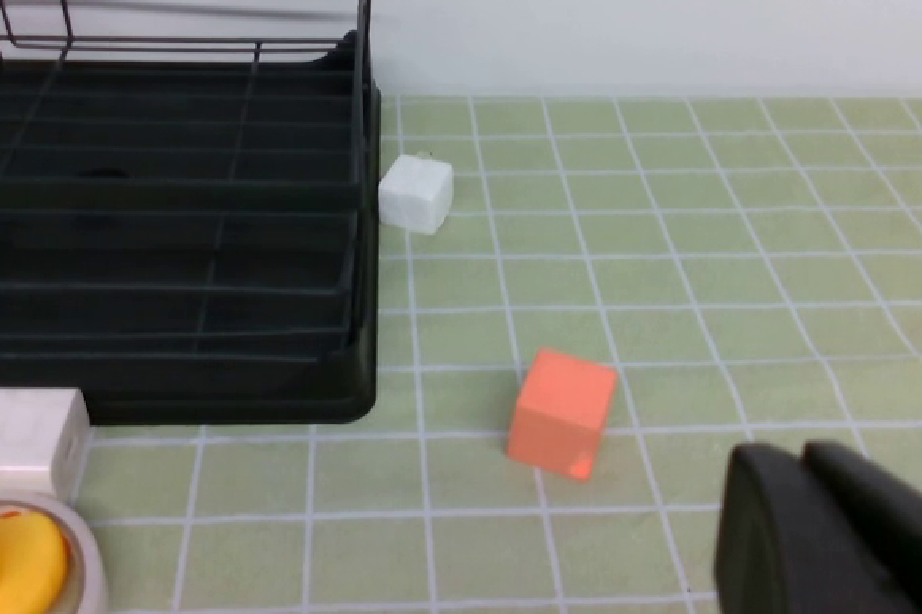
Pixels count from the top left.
(1) How wide does the hand have to open to take the orange cube seen at 562,410?
A. 1.4 inches
B. 6.7 inches
C. 3.1 inches
Solution: A.
(2) How far do you reckon the orange cube seen at 562,410 is from the white cube seen at 416,192?
A. 0.8 inches
B. 3.3 inches
C. 1.6 inches
D. 6.7 inches
Solution: D.
(3) Which one is less deep in the scene, the white cube seen at 416,192 or the orange cube seen at 562,410?
A. the white cube
B. the orange cube
Solution: B.
